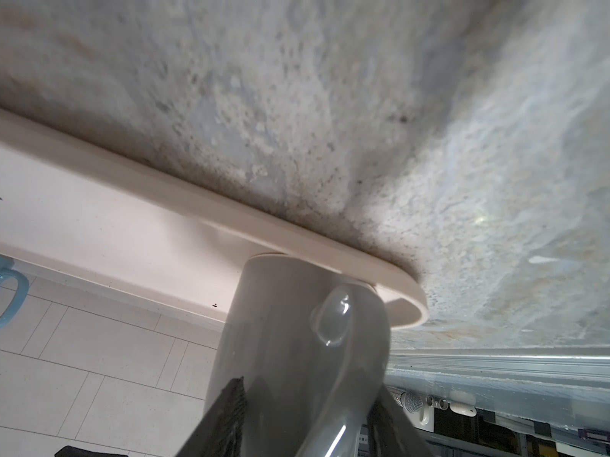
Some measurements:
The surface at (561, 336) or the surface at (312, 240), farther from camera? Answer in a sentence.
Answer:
From the camera's viewpoint, the farther of the surface at (561, 336) and the surface at (312, 240) is the surface at (561, 336).
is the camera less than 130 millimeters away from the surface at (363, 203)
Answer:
yes
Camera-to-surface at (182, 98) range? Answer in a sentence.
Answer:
The surface at (182, 98) appears at a camera distance of 65 millimeters.
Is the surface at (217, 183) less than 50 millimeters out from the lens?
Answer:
no
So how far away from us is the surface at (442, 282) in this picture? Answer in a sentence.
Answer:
From the viewpoint of this photo, the surface at (442, 282) is 113 millimeters away.
